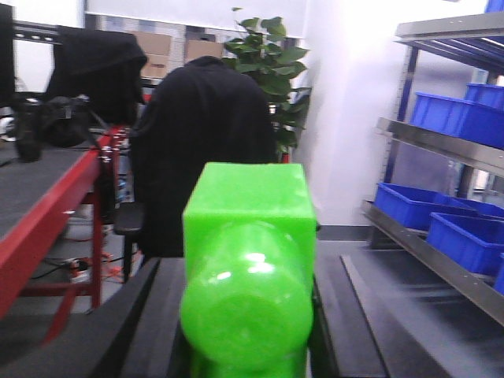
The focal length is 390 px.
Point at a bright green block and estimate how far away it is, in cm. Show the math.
Pixel: (248, 235)
Edges: (185, 268), (313, 273)
Apparent size = √((313 − 185)² + (273 − 268)²) = 128 px
Actual size ≈ 2.9 cm
Depth = focal length × actual size / apparent size = 390 × 2.9 / 128 = 8.8 cm
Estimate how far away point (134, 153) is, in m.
1.399
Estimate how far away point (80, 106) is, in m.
1.465
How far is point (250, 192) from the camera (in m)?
0.099
